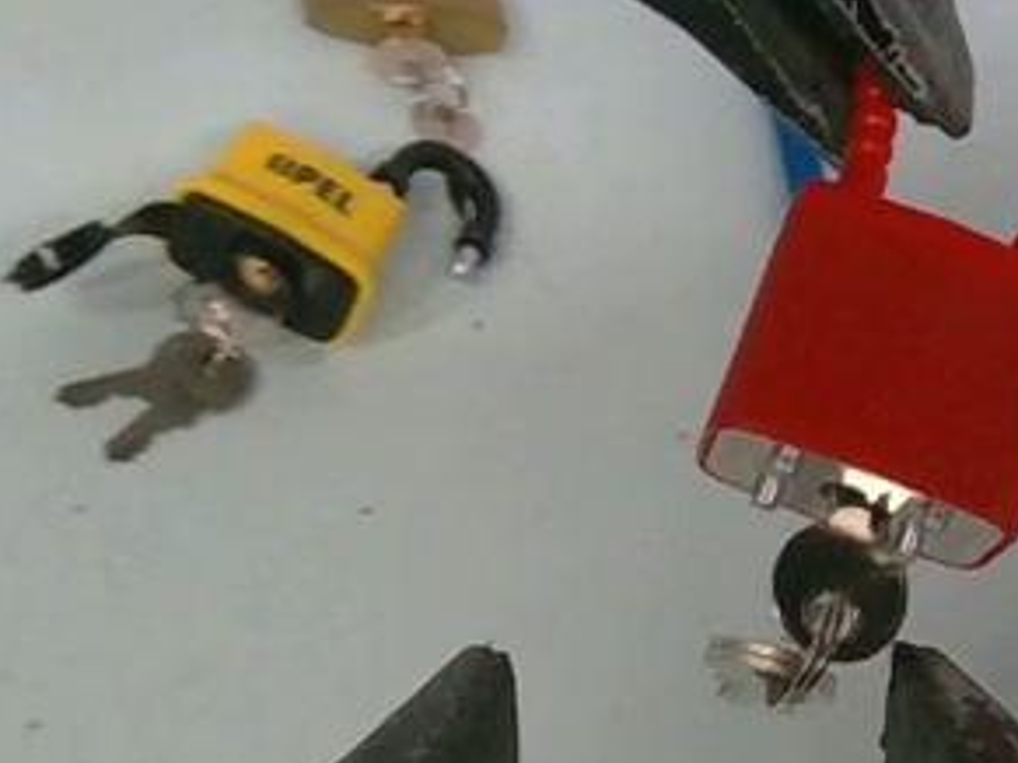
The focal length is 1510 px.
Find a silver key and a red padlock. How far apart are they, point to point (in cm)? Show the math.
Silver key: pixel (194, 379), depth ≈ 34.3 cm
Red padlock: pixel (904, 351), depth ≈ 15.0 cm
Gap across the image ≈ 13.7 cm
Depth gap = 34.3 − 15.0 = 19.3 cm
Straight-line distance = √(gap across the image² + depth gap²) = √(13.7² + 19.3²) = 23.7 cm
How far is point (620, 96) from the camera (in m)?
0.46
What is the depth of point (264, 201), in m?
0.34
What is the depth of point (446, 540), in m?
0.35
